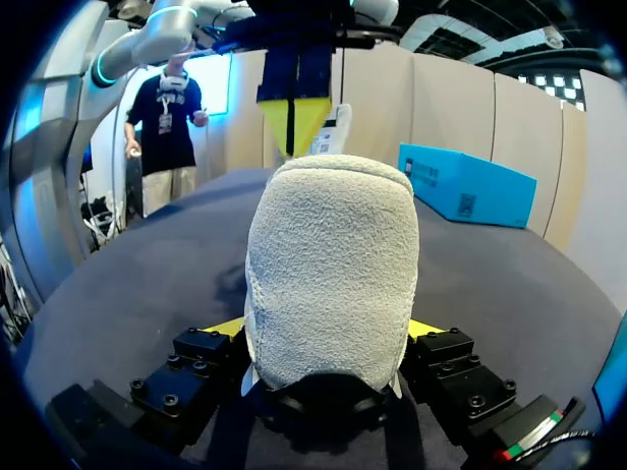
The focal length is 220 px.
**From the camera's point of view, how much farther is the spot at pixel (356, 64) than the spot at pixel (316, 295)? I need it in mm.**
About 1201 mm.

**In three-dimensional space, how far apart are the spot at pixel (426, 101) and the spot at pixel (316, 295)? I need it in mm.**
About 2055 mm.

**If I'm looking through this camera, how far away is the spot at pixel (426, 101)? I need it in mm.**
About 1417 mm.

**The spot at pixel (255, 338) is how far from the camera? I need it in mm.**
About 72 mm.

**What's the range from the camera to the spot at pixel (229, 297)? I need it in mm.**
About 176 mm.

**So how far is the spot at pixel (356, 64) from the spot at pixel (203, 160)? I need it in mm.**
About 1640 mm.

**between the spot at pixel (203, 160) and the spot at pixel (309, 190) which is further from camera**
The spot at pixel (203, 160).

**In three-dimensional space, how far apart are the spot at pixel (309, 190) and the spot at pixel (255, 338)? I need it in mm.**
About 57 mm.

